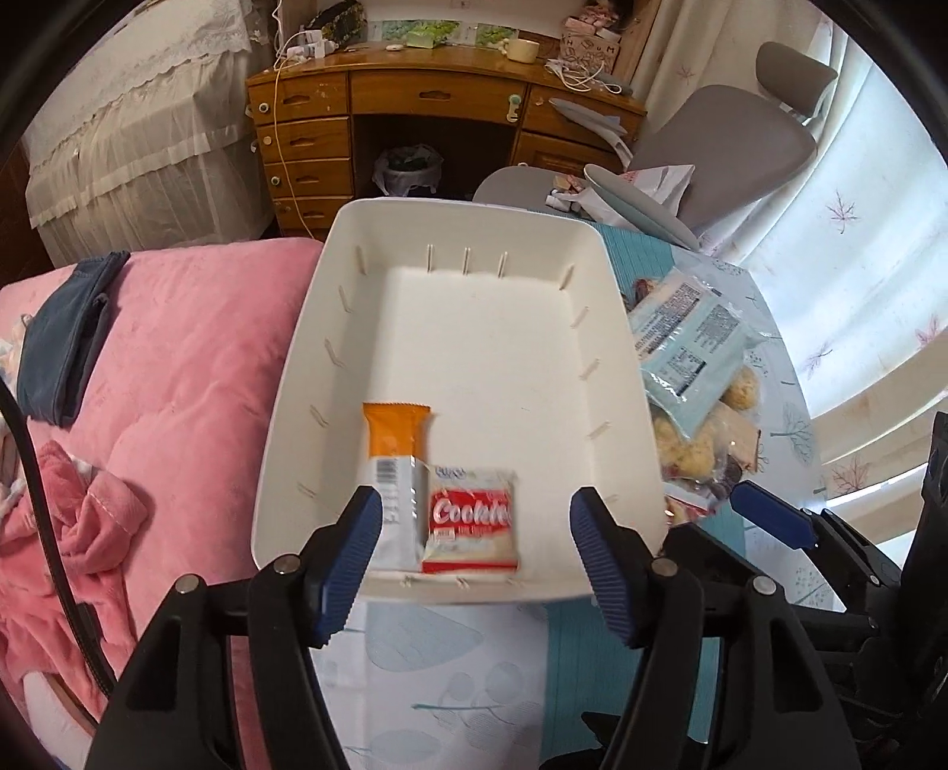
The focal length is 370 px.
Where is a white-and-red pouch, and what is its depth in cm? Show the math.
Position in the image: (468, 503)
Edges: (428, 520), (512, 520)
Apparent size = 512 - 428 = 84 px
Physical size: about 6.2 cm
Depth = focal length * physical size / apparent size = 370 * 6.2 / 84 = 27.3 cm
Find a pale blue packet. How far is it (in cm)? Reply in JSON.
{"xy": [692, 340], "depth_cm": 28.8}
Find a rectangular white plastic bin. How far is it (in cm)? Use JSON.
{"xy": [489, 316], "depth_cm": 35.5}
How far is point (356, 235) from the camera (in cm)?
31.2
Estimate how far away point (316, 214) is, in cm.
111.1
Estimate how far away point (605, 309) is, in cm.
29.4
